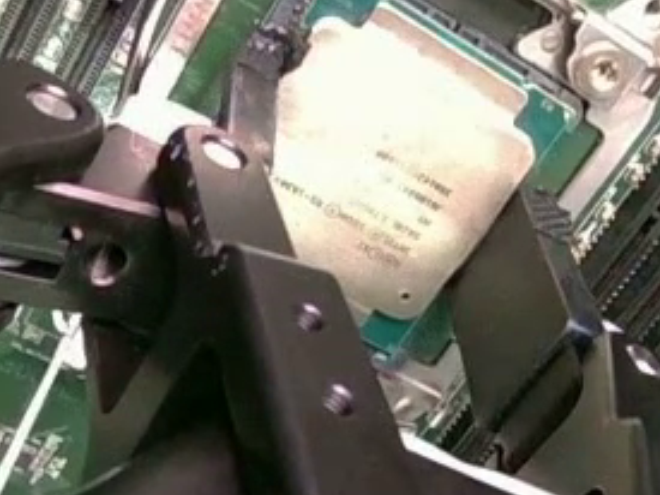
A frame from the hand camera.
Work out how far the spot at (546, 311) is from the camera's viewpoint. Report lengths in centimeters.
roughly 13 cm

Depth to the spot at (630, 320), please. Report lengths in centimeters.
roughly 17 cm

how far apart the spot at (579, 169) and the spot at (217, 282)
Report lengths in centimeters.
roughly 9 cm

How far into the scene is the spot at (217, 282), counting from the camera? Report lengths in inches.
roughly 4 in

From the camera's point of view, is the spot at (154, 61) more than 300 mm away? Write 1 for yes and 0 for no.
0

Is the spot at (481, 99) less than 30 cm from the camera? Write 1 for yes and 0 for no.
1

